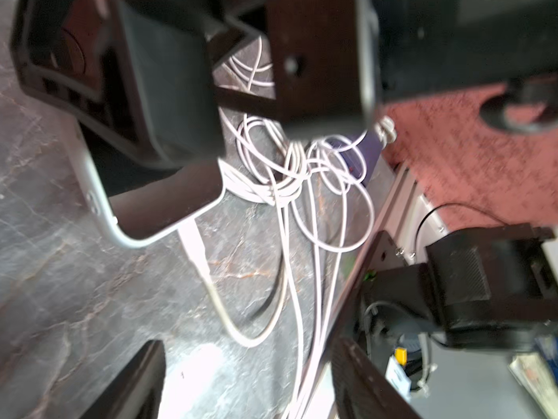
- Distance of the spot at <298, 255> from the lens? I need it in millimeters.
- approximately 274 millimeters
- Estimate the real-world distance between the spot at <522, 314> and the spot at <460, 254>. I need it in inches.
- approximately 1.9 inches
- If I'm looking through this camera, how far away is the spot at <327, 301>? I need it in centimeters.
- approximately 28.0 centimeters
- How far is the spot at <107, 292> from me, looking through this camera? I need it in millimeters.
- approximately 154 millimeters
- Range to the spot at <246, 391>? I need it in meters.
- approximately 0.195 meters
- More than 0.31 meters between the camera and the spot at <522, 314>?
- no
